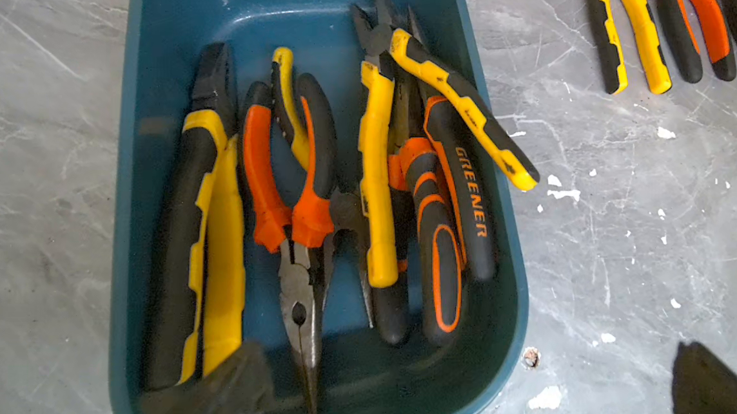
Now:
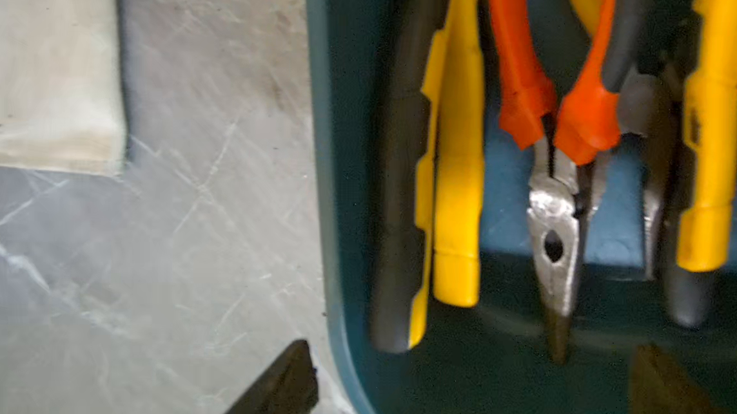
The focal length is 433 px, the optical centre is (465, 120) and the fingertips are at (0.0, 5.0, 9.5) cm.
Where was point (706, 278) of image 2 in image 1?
[398, 309]
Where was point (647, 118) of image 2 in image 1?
[350, 218]
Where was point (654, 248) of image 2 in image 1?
[370, 308]
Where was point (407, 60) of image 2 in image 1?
[185, 187]
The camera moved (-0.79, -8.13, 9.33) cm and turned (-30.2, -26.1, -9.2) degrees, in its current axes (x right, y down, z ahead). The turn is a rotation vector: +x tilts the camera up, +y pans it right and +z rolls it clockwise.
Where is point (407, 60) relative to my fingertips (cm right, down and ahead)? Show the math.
In image 1: (185, 187)
Lens distortion: small
With the camera's turn undone = (185, 187) rotated by (30.2, 26.1, 9.2) degrees = (417, -73)
Shift in y = -73 - 60 = -133 px
Pixels from centre = -73 - 120 = -193 px
Depth = (focal length × move down - pixels from centre × move ahead) / shift = (433 × (-8.13) - (-193) × 9.33) / (-133) = (-3520.29 - (-1800.69)) / (-133) = -1719.6 / (-133) = 12.9 cm
Right of the camera = (x - centre x) × depth / focal length = (407 - 465) × 12.9 / 433 = -1.7 cm
Down from the camera = (y - centre y) × depth / focal length = (60 - 120) × 12.9 / 433 = -1.8 cm
From the fingertips = (right, down, depth) - fingertips = (-1.7, -1.8, 12.9) - (0.0, 5.0, 9.5) = (-1.7, -6.8, 3.4) cm
Is that point where the fingertips would close? no
